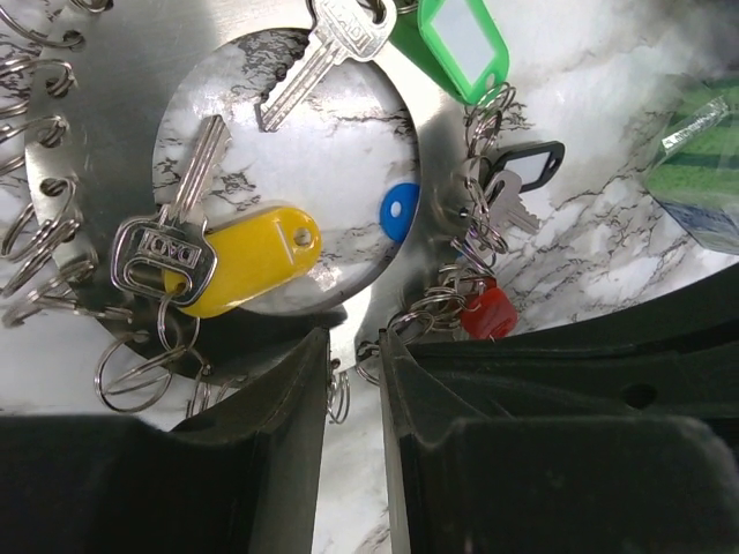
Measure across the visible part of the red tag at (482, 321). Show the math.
Physical span ~ 2.2 cm
Edges: (467, 332), (511, 303)
Span in the image = sqrt((511 - 467)**2 + (332 - 303)**2) = 53 px
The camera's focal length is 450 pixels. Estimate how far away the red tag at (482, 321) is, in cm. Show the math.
Depth = focal length * physical span / span in the image = 450 * 2.2 / 53 = 18.7 cm
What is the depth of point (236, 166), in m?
0.132
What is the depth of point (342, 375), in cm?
17.6
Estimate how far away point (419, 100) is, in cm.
15.3
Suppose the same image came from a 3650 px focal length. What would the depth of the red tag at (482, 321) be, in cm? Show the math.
Depth = focal length * physical span / span in the image = 3650 * 2.2 / 53 = 151.5 cm
